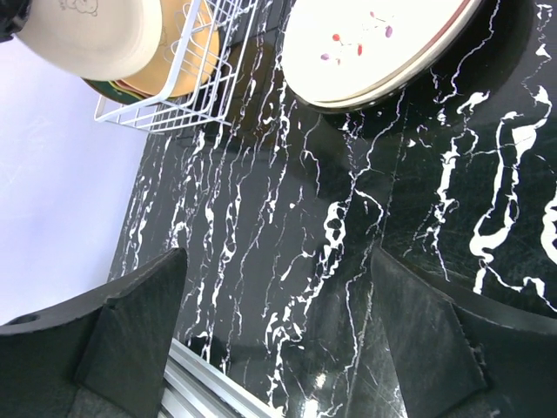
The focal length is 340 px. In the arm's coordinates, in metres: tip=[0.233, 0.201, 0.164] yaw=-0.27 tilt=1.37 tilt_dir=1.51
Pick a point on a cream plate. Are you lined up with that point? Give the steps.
Cream plate: pixel (345, 48)
Spot straight below the gripper: (426, 296)
Gap right in the image ≈ -0.010 m
Gap up in the image ≈ 0.213 m
Image right, in the arm's axes = (cos(yaw), sin(yaw)) = (cos(-0.27), sin(-0.27)) = (0.964, -0.267)
Image up, in the arm's axes = (-sin(yaw), cos(yaw)) = (0.267, 0.964)
Move = gap right · image right + gap up · image up = -0.010 · (0.964, -0.267) + 0.213 · (0.267, 0.964) = (0.047, 0.208) m
Goal = tip + move = (0.233, 0.201) + (0.047, 0.208) = (0.280, 0.409) m
Distance to move = √(0.047² + 0.208²) = 0.213 m
Lined up (within 0.02 m)? 0.213 ≥ 0.02, so no
